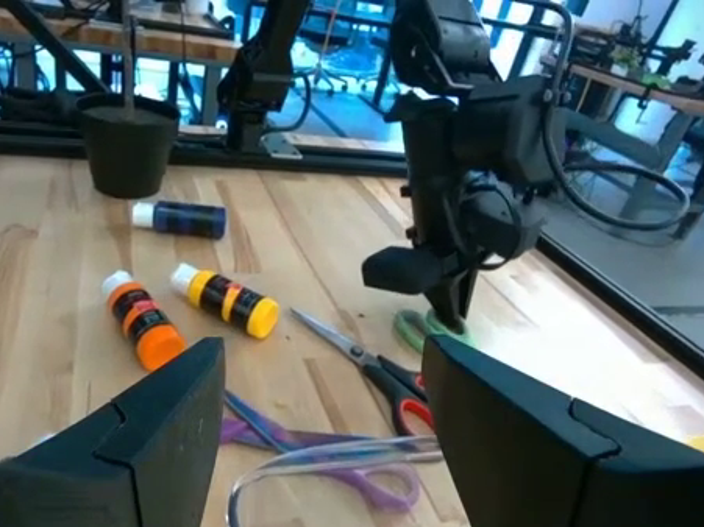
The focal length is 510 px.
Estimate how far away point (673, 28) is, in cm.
350.2
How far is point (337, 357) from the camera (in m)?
0.435
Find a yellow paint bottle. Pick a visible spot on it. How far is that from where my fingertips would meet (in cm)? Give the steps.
Where the fingertips would meet: pixel (339, 365), depth ~ 10.9 cm
Yellow paint bottle: pixel (233, 303), depth ~ 42.7 cm
Ahead = object depth - fingertip depth = 42.7 - 10.9 = 31.8 cm
Right of the fingertips ~ -5.7 cm
Down from the fingertips ~ 0.3 cm
Distance = sqrt(ahead**2 + right**2 + down**2) = sqrt(31.8**2 + (-5.7)**2 + 0.3**2) = 32.3 cm
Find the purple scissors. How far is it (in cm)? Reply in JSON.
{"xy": [256, 431], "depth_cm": 34.8}
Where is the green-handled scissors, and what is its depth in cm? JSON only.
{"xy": [409, 326], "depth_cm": 48.6}
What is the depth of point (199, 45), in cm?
153.6
